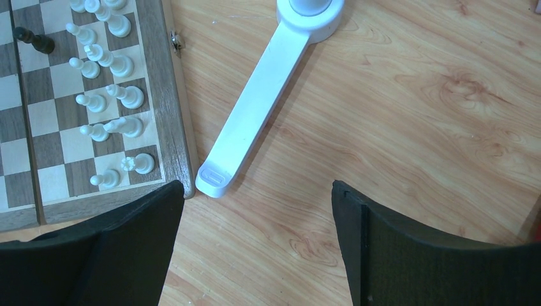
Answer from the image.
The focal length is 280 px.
Tell me the distance between the camera and the point at (96, 27).
approx. 25.0 centimeters
How far does the point at (89, 241) lie from the point of view of this shot?
approx. 7.1 centimeters
how far the point at (485, 198) from the point at (147, 115)
approx. 30.1 centimeters
How far from the camera would you say the point at (147, 115) is?
approx. 24.2 centimeters
how far apart the point at (89, 241) and the point at (252, 190)
approx. 18.7 centimeters
What distance separates the point at (252, 190) from the camera?
approx. 25.5 centimeters
Which sits closer to the camera, the point at (128, 162) or the point at (316, 78), in this frame?
the point at (128, 162)
I want to know how far the point at (485, 198) is from the camera.
approx. 23.2 centimeters
